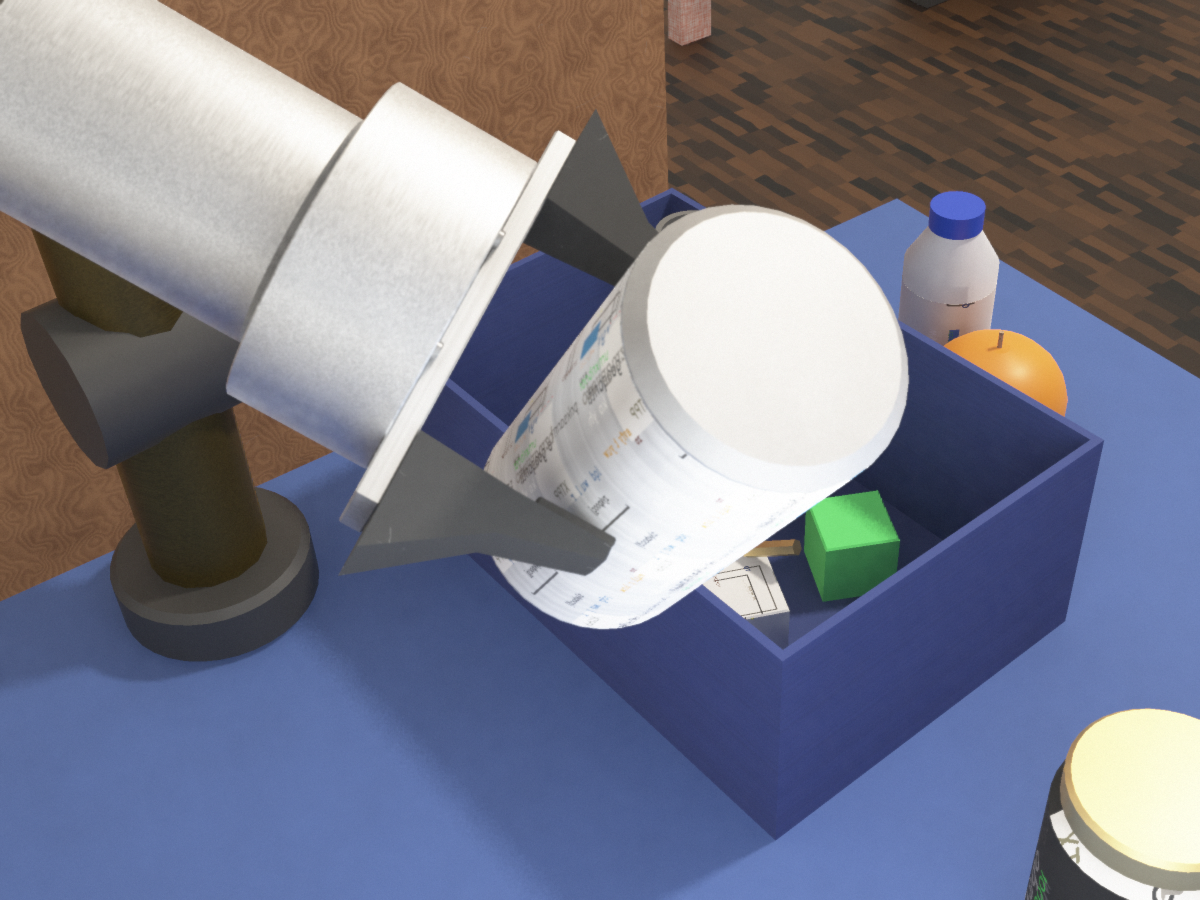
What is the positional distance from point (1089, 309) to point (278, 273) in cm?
203.9

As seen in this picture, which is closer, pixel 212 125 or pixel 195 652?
pixel 212 125

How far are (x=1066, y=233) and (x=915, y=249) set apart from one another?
62.89 inches

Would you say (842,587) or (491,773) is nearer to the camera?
(491,773)

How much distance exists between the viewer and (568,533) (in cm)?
34.4

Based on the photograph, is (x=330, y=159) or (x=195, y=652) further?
(x=195, y=652)

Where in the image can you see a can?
[705,408]

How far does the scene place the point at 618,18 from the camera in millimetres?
1223

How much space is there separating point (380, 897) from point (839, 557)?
0.275 metres

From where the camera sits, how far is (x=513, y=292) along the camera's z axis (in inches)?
32.51

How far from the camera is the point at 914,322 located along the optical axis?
2.873 feet

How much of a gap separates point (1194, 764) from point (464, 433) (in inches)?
14.64

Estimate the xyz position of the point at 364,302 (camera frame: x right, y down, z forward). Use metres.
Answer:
(-0.049, -0.031, 0.319)

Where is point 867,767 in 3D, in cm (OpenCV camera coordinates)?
(12.3, 14.6, 70.0)

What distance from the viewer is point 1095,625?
0.762 metres

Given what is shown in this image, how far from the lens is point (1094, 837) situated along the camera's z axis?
0.516 meters

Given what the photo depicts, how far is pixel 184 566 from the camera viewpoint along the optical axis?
756 millimetres

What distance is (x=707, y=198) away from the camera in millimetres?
2479
